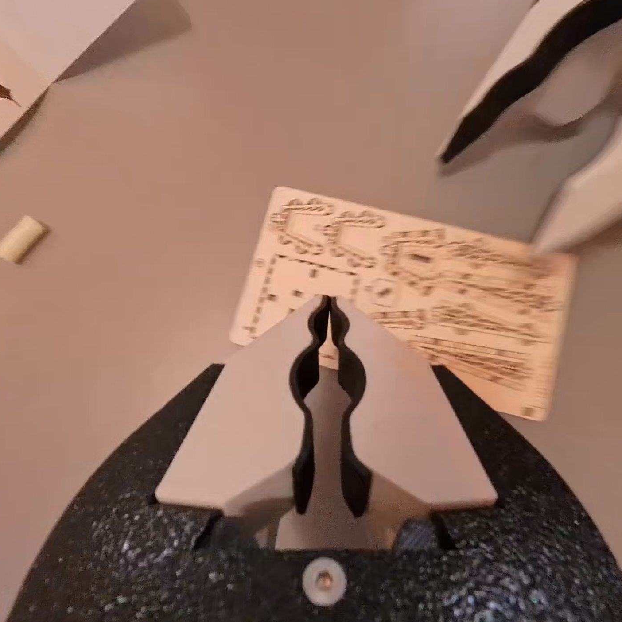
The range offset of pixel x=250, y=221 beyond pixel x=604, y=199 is 8.5 cm.
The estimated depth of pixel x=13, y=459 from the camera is 18.3 cm.
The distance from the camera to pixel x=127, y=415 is 18.5 cm.
